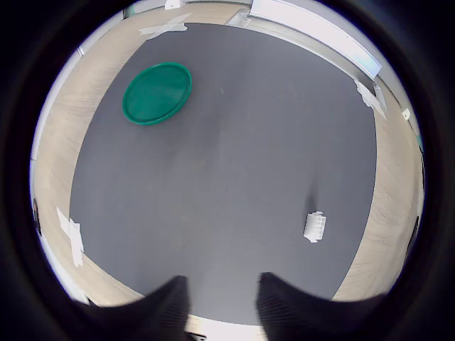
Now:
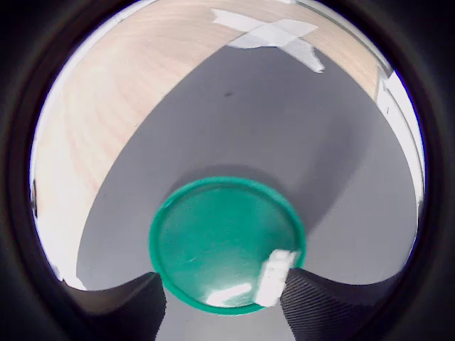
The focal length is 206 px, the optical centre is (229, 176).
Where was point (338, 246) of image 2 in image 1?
[213, 69]
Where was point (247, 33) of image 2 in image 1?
[154, 32]
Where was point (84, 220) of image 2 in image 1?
[85, 133]
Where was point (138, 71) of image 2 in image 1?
[110, 64]
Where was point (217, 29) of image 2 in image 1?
[141, 36]
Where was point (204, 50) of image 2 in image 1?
[138, 45]
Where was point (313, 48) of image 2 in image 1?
[185, 23]
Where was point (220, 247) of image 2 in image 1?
[153, 87]
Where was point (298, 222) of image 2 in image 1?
[181, 64]
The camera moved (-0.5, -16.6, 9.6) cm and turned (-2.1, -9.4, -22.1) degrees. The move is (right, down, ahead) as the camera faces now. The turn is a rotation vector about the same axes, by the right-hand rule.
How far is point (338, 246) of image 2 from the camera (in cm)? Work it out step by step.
In image 1: (213, 69)
Lens distortion: too large to triangulate
Depth ≈ 9.7 cm
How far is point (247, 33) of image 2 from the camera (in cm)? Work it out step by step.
In image 1: (154, 32)
Lens distortion: too large to triangulate
Depth ≈ 11.5 cm
